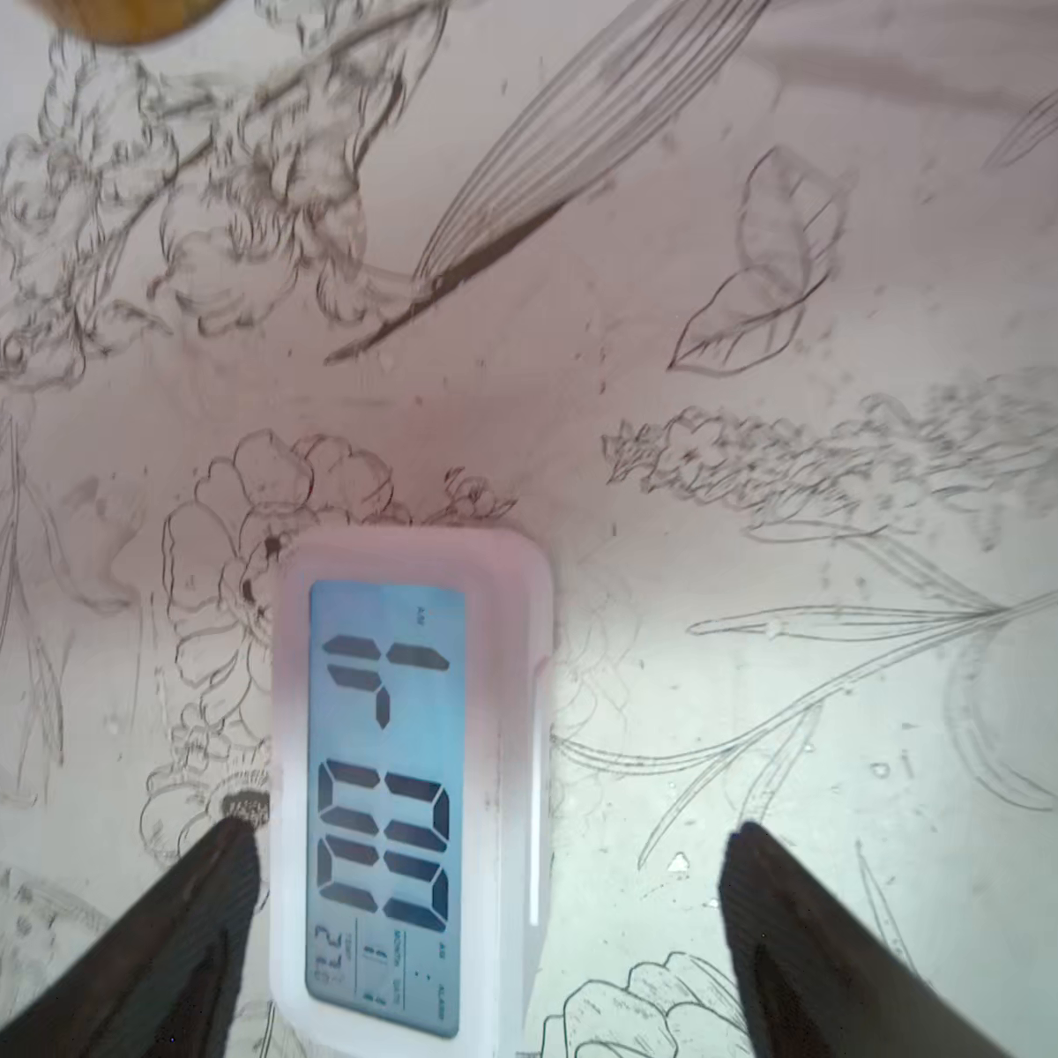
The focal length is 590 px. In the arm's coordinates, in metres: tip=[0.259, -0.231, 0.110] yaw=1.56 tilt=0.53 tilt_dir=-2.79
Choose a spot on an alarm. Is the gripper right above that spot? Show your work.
Alarm: at (407, 787)
Spot straight below the gripper: (556, 693)
Gap right in the image ≈ -0.036 m
Gap up in the image ≈ -0.014 m
Image right, in the arm's axes = (cos(yaw), sin(yaw)) = (cos(1.56), sin(1.56)) = (0.011, 1.000)
Image up, in the arm's axes = (-sin(yaw), cos(yaw)) = (-1.000, 0.011)
Move = gap right · image right + gap up · image up = -0.036 · (0.011, 1.000) + (-0.014) · (-1.000, 0.011) = (0.014, -0.036) m
New position = tip + move = (0.259, -0.231) + (0.014, -0.036) = (0.273, -0.267) m
Length of the move = √(0.014² + (-0.036)²) = 0.039 m
Lined up (within 0.02 m)? 0.039 ≥ 0.02, so no
